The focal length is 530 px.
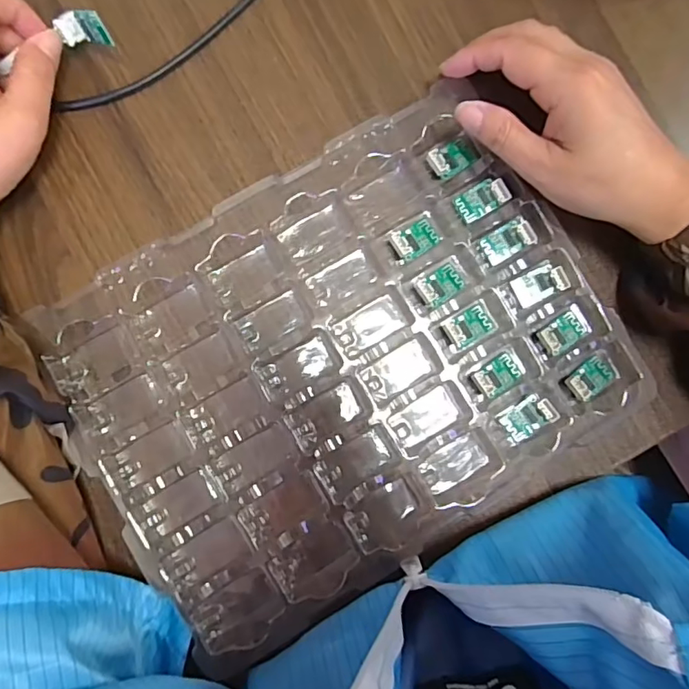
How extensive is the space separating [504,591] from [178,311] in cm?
21.2

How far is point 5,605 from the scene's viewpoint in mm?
211

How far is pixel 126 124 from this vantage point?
0.299m

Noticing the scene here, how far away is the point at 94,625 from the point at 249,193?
8.81 inches

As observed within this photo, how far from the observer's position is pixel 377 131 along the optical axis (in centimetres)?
28.7

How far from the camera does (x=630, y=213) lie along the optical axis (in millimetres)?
262

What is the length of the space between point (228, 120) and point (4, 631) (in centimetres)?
26.7

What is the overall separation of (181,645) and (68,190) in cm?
25.0

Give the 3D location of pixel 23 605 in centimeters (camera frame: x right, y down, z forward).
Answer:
(-13.0, 10.6, 21.4)

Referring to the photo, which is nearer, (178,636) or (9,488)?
(9,488)

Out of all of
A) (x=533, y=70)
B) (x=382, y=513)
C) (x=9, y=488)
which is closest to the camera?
(x=9, y=488)

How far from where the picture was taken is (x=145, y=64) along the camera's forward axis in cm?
30.1

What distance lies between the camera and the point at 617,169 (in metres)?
0.254

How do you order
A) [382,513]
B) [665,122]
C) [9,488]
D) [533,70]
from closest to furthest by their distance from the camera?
1. [9,488]
2. [533,70]
3. [382,513]
4. [665,122]

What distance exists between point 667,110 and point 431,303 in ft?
0.631

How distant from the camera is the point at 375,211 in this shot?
0.986 feet

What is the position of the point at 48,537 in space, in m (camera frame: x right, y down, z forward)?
(-0.133, 0.087, 0.236)

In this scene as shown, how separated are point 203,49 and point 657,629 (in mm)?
345

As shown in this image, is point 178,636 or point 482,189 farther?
point 482,189

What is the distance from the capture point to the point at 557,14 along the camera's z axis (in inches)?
12.45

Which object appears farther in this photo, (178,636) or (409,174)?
(409,174)

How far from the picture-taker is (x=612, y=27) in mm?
320

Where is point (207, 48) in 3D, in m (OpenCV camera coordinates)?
(-0.079, -0.171, 0.303)
